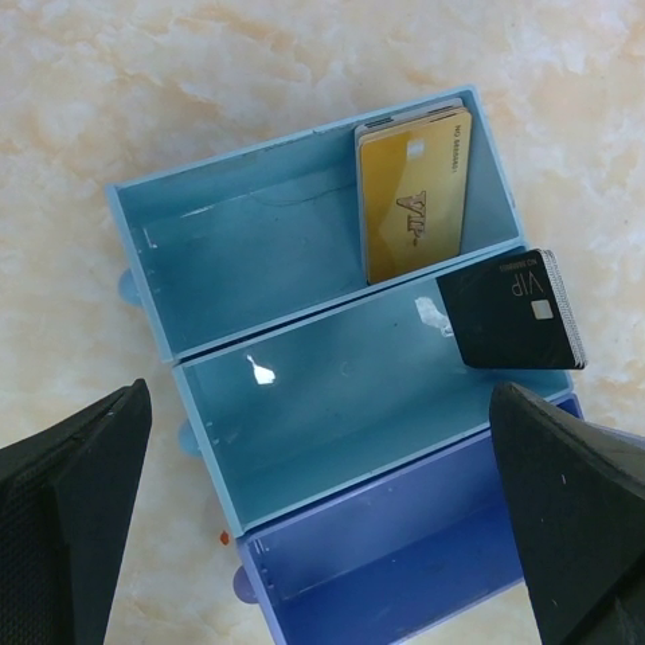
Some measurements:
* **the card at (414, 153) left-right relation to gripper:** right
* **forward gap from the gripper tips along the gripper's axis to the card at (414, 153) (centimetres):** 14.6
